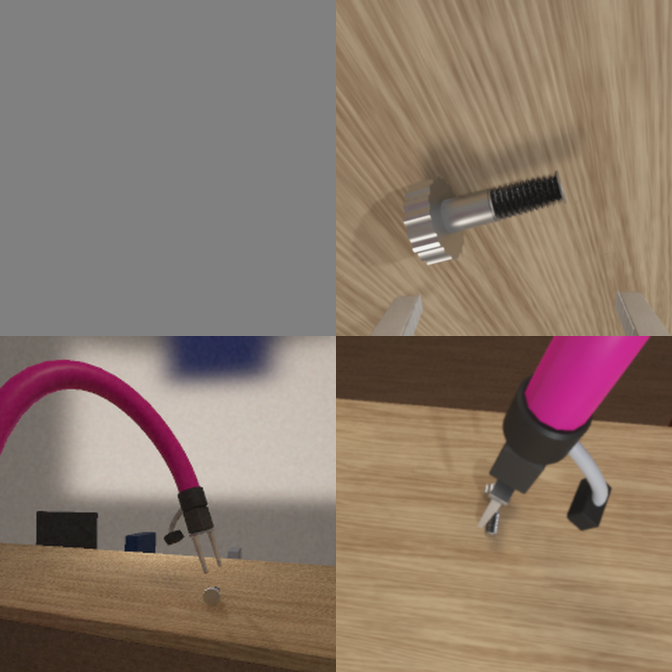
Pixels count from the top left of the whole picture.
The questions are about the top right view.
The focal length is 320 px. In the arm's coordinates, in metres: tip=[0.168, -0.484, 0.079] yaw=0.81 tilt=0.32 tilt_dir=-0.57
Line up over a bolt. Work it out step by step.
Bolt: at (468, 211)
Where the gripper would land: (512, 199)
Offset right in the picture ≈ -0.020 m
Offset up in the picture ≈ -0.004 m
Picture right, in the arm's axes = (cos(yaw), sin(yaw)) = (cos(0.81), sin(0.81)) = (0.689, 0.724)
Picture up, in the arm's axes = (-sin(yaw), cos(yaw)) = (-0.724, 0.689)
Move = offset right × picture right + offset up × picture up = -0.020 × (0.689, 0.724) + (-0.004) × (-0.724, 0.689) = (-0.011, -0.017) m
Target = tip + move = (0.168, -0.484) + (-0.011, -0.017) = (0.157, -0.501) m
Length of the move = √((-0.011)² + (-0.017)²) = 0.02025 m
Lined up before moving (within 0.02 m)? 0.02025 ≥ 0.02, so no
